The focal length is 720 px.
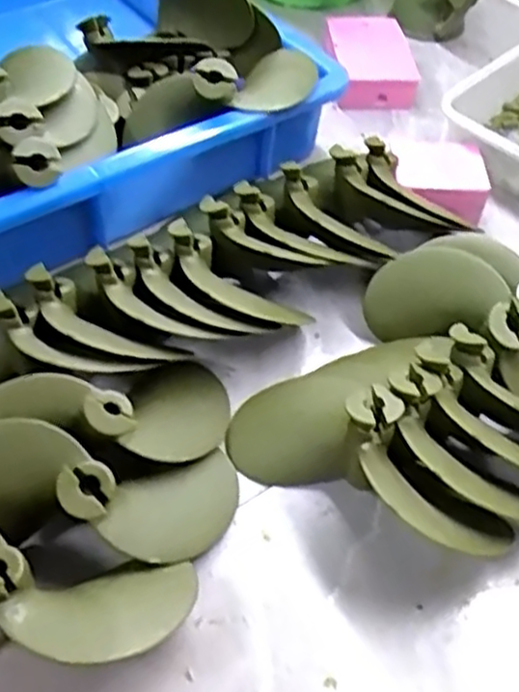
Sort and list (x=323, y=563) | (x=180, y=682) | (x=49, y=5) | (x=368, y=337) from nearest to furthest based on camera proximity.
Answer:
(x=180, y=682) → (x=323, y=563) → (x=368, y=337) → (x=49, y=5)

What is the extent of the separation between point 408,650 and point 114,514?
152 millimetres

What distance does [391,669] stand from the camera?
0.35 meters

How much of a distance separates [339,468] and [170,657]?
0.400 feet

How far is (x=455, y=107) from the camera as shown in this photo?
53.7cm

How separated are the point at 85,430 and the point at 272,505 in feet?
0.34

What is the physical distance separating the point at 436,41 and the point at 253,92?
0.948 feet

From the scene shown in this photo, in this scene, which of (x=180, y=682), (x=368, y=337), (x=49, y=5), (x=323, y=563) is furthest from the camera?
(x=49, y=5)

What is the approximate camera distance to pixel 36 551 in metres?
0.38

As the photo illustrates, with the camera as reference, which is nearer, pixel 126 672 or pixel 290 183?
pixel 126 672

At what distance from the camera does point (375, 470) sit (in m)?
0.35

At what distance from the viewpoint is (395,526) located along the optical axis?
388mm

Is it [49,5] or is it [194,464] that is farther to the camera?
[49,5]

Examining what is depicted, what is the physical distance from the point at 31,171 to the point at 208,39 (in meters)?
0.21

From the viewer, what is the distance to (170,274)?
0.43 metres

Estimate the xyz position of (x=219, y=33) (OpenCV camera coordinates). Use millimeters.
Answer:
(-31, -241, 534)

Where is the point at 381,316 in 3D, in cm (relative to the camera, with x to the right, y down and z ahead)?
(7.6, -1.9, 44.9)

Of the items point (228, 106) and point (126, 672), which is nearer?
point (126, 672)

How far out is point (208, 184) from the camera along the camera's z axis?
0.51 metres

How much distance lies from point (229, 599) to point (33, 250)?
0.24 meters

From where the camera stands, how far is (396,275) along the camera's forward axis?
442 mm

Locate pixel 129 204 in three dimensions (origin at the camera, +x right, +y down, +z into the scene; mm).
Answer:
(-86, -94, 469)

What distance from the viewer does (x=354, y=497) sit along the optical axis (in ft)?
1.29
